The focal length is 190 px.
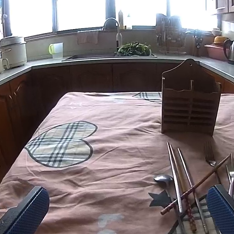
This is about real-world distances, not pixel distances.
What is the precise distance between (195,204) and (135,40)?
1.91m

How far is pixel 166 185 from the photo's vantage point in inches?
12.13

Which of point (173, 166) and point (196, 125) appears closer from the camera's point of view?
point (173, 166)

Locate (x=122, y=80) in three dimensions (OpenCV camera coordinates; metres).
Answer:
(0.043, -0.297, 1.557)

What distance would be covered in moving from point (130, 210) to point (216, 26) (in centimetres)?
240.5

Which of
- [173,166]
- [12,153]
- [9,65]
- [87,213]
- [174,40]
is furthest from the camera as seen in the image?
[174,40]

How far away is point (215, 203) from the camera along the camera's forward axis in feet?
0.30

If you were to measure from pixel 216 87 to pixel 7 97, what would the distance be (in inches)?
50.83

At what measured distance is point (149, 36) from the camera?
1889 mm

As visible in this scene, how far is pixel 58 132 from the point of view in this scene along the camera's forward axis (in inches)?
19.44

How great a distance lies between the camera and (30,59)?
2058 millimetres

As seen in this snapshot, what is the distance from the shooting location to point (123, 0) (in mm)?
1937

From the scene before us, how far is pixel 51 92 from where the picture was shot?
5.306 ft

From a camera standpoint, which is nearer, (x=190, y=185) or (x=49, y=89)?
(x=190, y=185)

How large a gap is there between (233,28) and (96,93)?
5.974 ft

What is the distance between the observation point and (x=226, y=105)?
65.1 cm

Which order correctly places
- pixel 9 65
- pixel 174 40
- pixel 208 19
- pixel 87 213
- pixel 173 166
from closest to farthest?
pixel 87 213
pixel 173 166
pixel 9 65
pixel 174 40
pixel 208 19

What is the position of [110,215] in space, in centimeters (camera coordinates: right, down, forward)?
(-1.2, 14.4, 25.7)

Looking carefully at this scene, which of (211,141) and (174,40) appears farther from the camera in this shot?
(174,40)

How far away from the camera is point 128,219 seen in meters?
0.25

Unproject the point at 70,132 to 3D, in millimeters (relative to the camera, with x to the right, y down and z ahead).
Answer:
(-123, 41, 491)

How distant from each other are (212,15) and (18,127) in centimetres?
214.5

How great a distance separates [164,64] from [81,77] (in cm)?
68.6
